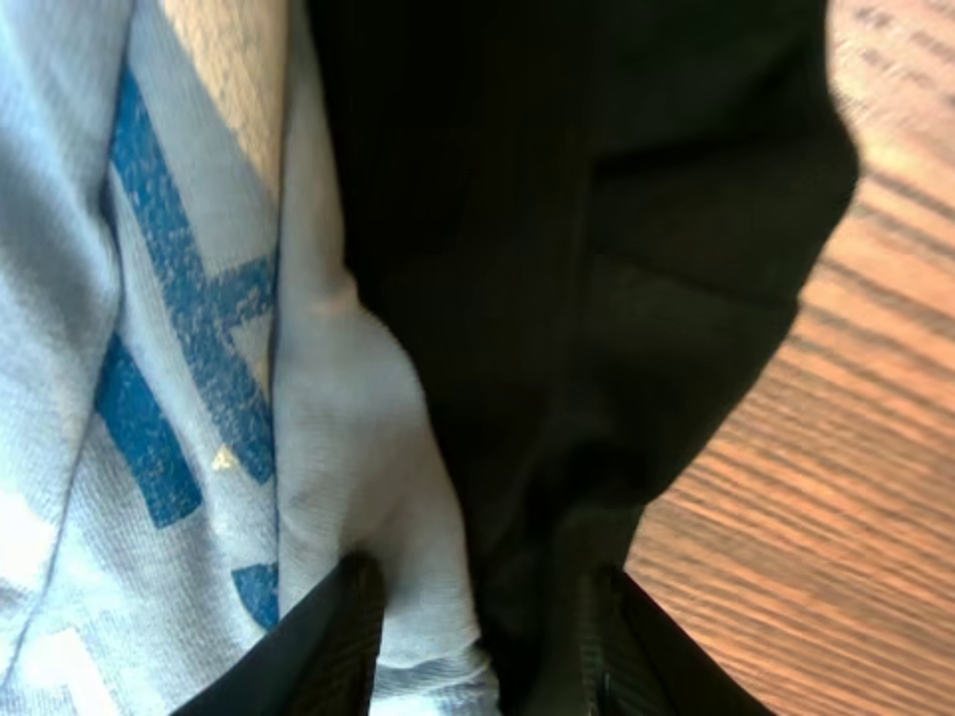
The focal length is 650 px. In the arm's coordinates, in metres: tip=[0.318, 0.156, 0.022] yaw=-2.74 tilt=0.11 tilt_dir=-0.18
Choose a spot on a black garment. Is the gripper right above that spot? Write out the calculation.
Black garment: at (595, 152)
Going straight down, the gripper lands at: (484, 549)
Gap right in the image ≈ 0.014 m
Gap up in the image ≈ 0.060 m
Image right, in the arm's axes = (cos(yaw), sin(yaw)) = (cos(-2.74), sin(-2.74)) = (-0.920, -0.391)
Image up, in the arm's axes = (-sin(yaw), cos(yaw)) = (0.391, -0.920)
Move = gap right × image right + gap up × image up = 0.014 × (-0.920, -0.391) + 0.060 × (0.391, -0.920) = (0.011, -0.061) m
Target = tip + move = (0.318, 0.156) + (0.011, -0.061) = (0.329, 0.095) m
Length of the move = √(0.011² + (-0.061)²) = 0.062 m
Lined up (within 0.02 m)? 0.062 ≥ 0.02, so no
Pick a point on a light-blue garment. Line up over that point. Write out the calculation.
Light-blue garment: at (70, 470)
Going straight down, the gripper lands at: (484, 549)
Gap right in the image ≈ -0.054 m
Gap up in the image ≈ 0.021 m
Image right, in the arm's axes = (cos(yaw), sin(yaw)) = (cos(-2.74), sin(-2.74)) = (-0.920, -0.391)
Image up, in the arm's axes = (-sin(yaw), cos(yaw)) = (0.391, -0.920)
Move = gap right × image right + gap up × image up = -0.054 × (-0.920, -0.391) + 0.021 × (0.391, -0.920) = (0.058, 0.002) m
Target = tip + move = (0.318, 0.156) + (0.058, 0.002) = (0.376, 0.158) m
Length of the move = √(0.058² + 0.002²) = 0.058 m
Lined up before the move (within 0.02 m)? 0.058 ≥ 0.02, so no
